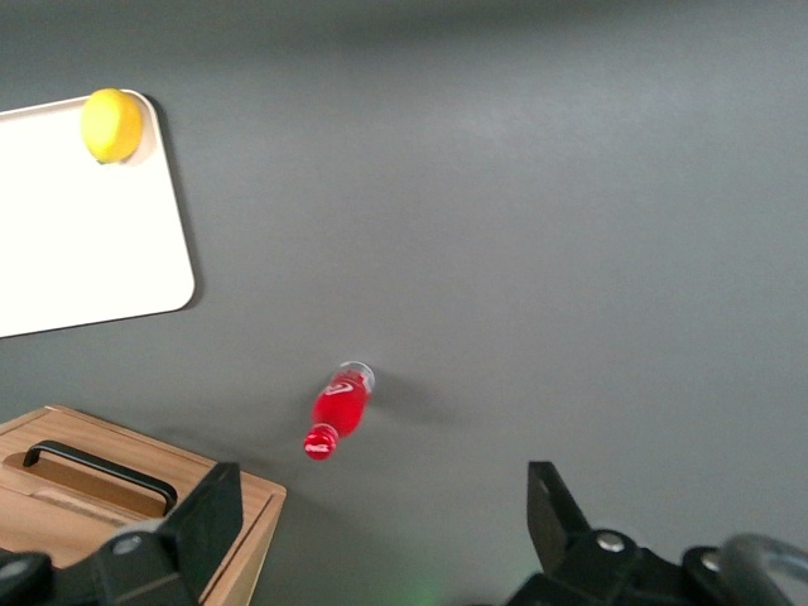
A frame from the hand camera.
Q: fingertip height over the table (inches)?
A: 18.1 inches
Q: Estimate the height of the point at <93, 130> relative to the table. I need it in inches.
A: 1.7 inches
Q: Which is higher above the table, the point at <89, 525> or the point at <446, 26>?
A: The point at <89, 525>
